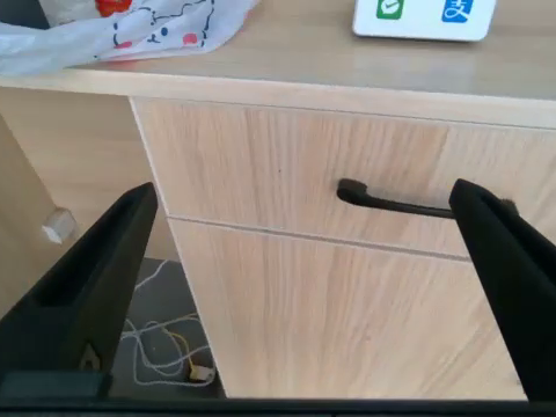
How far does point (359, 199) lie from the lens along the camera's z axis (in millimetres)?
282

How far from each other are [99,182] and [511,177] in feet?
3.54

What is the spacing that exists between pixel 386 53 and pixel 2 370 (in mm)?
278

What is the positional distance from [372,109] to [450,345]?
38.1 centimetres

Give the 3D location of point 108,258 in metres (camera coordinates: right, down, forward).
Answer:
(-0.040, 0.012, 0.087)

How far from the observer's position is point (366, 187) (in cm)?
29.2

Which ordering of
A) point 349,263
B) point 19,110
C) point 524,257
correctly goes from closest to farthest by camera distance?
point 524,257, point 349,263, point 19,110

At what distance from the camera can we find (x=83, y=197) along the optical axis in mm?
1172

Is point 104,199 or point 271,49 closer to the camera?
point 271,49

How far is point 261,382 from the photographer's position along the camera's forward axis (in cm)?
66.3

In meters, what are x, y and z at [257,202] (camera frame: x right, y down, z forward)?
(-0.018, -0.005, 0.329)

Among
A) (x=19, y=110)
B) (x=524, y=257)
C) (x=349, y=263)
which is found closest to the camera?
(x=524, y=257)

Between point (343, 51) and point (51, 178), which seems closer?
point (343, 51)

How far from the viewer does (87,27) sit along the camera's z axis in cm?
22.4

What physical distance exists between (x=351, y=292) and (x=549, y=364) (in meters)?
0.35

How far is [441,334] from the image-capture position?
0.47 meters

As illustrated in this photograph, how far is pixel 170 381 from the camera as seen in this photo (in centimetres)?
105.8

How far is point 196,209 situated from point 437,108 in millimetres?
220

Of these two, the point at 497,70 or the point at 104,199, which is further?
the point at 104,199

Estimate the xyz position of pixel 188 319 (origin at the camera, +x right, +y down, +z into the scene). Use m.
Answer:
(-0.277, 0.340, 1.145)

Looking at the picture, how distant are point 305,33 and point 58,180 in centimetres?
107.3

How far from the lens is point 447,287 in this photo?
0.38m

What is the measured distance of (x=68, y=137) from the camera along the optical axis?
959 mm
